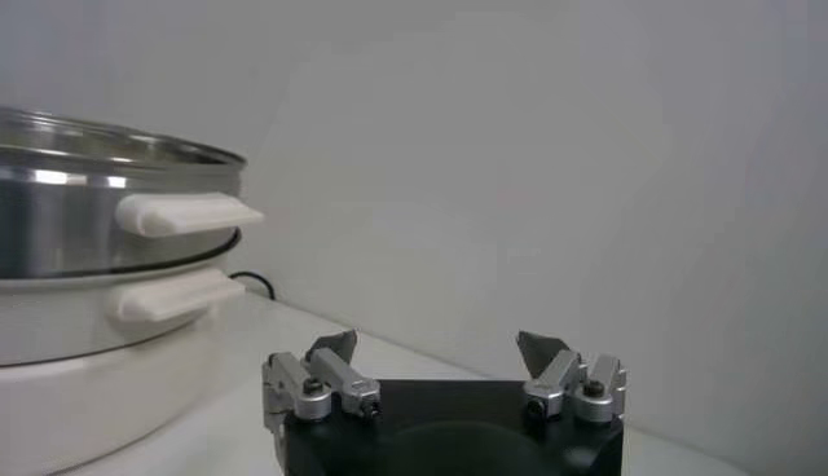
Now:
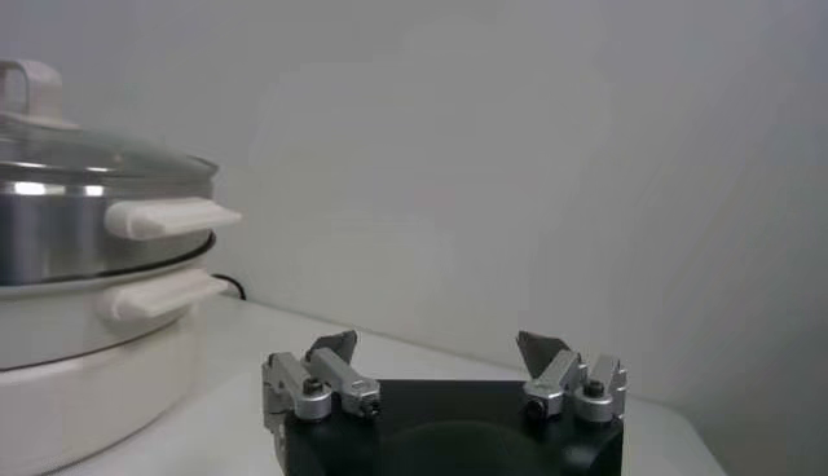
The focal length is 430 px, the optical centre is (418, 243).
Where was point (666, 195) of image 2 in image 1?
[743, 219]
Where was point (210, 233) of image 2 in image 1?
[235, 231]
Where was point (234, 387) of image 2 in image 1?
[250, 394]
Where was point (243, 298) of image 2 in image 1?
[272, 298]
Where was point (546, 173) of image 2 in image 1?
[602, 186]
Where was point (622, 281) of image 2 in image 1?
[684, 312]
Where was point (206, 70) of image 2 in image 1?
[250, 64]
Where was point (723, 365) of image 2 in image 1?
[805, 421]
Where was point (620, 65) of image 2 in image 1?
[696, 68]
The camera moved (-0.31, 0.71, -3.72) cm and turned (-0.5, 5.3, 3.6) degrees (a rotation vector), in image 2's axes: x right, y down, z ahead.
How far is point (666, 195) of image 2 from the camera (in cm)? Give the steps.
Same point in image 1: (743, 219)
Lens distortion: small
Corrected for the turn = (743, 219) rotated by (0.5, -5.3, -3.6) degrees = (683, 199)
Disparity in x = 683 - 666 = 17 px
Pixels from centre = 683 - 418 = 265 px
Depth = (focal length · move right - pixels from centre · move ahead) / disparity = (430 · (-0.31) - 265 · (-3.72)) / 17 = (-133.3 - (-985.8)) / 17 = 852.5 / 17 = 50.1 cm
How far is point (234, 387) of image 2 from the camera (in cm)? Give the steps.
Same point in image 1: (250, 394)
Lens distortion: small
Corrected for the turn = (250, 394) rotated by (0.5, -5.3, -3.6) degrees = (213, 408)
Disparity in x = 213 - 234 = -21 px
Pixels from centre = 213 - 418 = -205 px
Depth = (focal length · move right - pixels from centre · move ahead) / disparity = (430 · (-0.31) - (-205) · (-3.72)) / (-21) = (-133.3 - 762.6) / (-21) = -895.9 / (-21) = 42.7 cm
